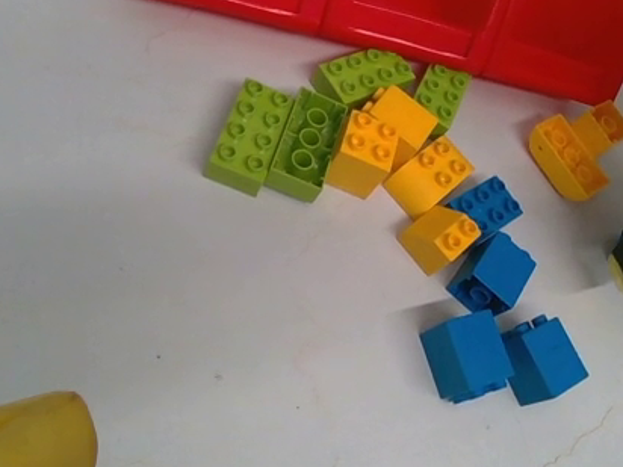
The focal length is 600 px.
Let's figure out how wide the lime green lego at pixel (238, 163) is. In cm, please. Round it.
about 3 cm

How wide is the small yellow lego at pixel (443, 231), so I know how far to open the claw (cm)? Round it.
about 4 cm

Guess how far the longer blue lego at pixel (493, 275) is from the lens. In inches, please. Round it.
about 14 in

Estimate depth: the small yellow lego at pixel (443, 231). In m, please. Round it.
about 0.35 m

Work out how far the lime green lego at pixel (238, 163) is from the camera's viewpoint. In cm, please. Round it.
about 32 cm

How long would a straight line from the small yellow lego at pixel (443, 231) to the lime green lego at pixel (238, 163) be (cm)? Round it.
about 12 cm

